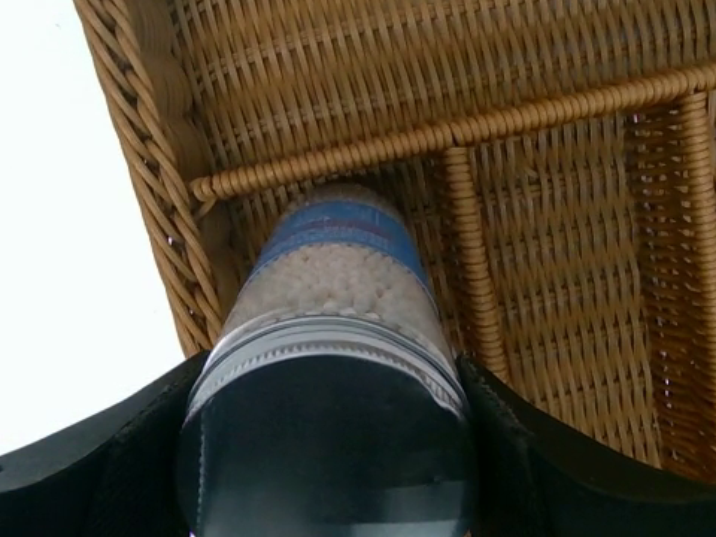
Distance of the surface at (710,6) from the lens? 240 mm.
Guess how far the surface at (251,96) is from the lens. 238 mm.
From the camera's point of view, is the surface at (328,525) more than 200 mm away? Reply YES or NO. NO.
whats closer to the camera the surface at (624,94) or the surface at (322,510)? The surface at (322,510).
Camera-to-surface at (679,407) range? 251 mm.
